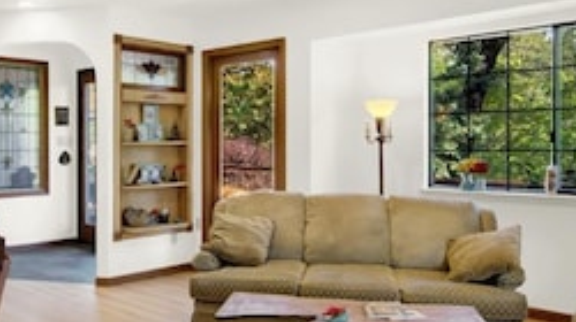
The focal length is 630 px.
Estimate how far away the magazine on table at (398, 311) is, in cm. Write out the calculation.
Edge pixels: (364, 311), (424, 313)
Real size ≈ 27.8 cm
Size in the image = √((424 − 364)² + (313 − 311)²) = 60 px
Depth = focal length × real size / size in the image = 630 × 27.8 / 60 = 291.9 cm
